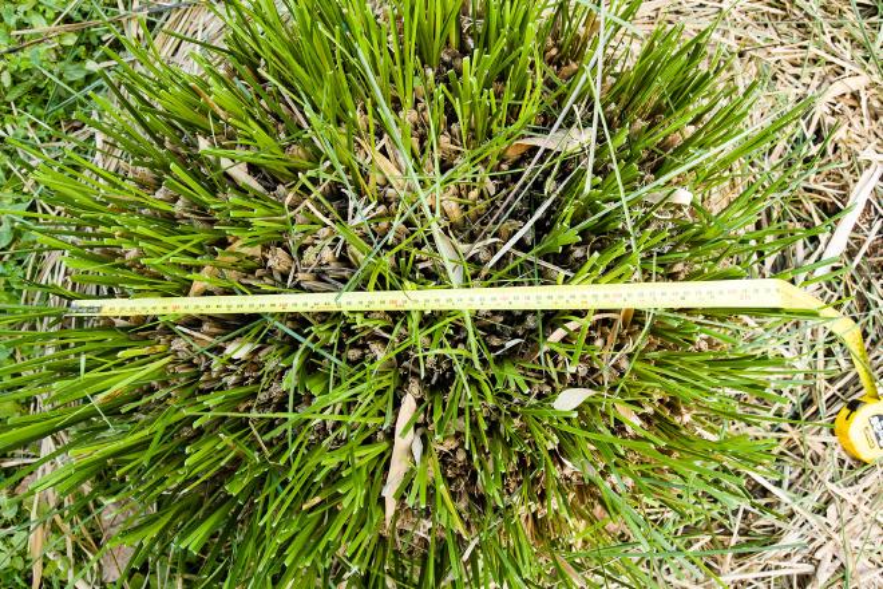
Q: Distance of the dead leaf at <399, 454> from the lens? No need to be exact.
A: roughly 74 cm
Q: depth of the measuring tape at <513, 299>
No need to be exact.
A: roughly 72 cm
Q: How far is the dead leaf at <399, 454> located from the measuring tape at <513, 299>? No need to be exact.
A: roughly 17 cm
Q: Say the depth of pixel <505, 250>. No need to be exact.
A: roughly 74 cm
Q: What depth does the camera see pixel <668, 295> at? No need to be exact.
A: roughly 71 cm
Q: please estimate depth for pixel <193, 94>
No need to be exact.
A: roughly 79 cm
Q: what is distance of pixel <317, 257> to the camera
No need to be exact.
A: roughly 76 cm
